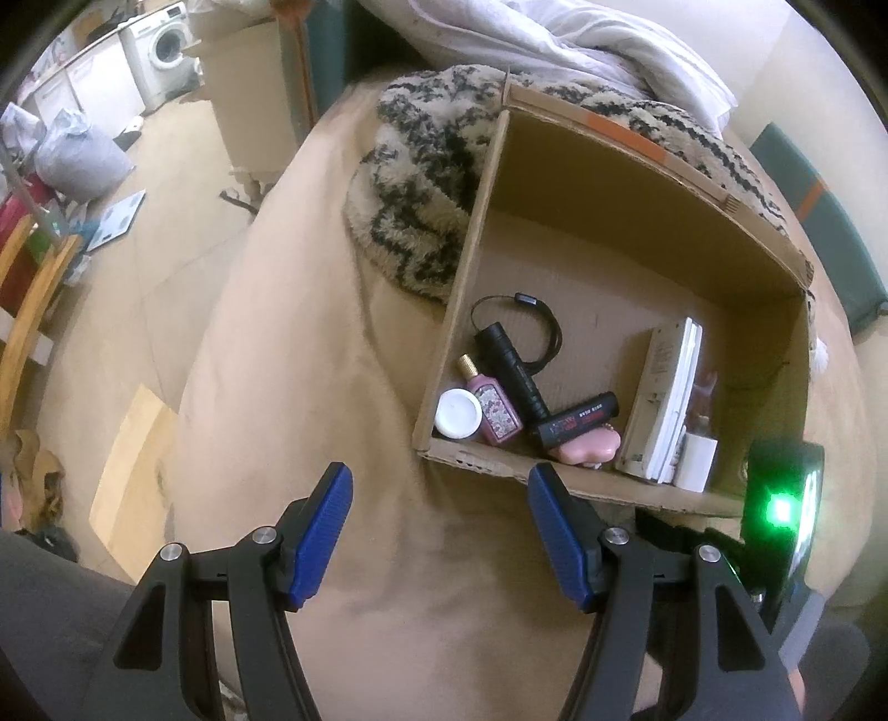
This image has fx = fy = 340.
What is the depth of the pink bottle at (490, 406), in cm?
22.1
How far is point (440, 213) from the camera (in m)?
0.215
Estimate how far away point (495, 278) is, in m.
0.237
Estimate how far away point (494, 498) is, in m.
0.206
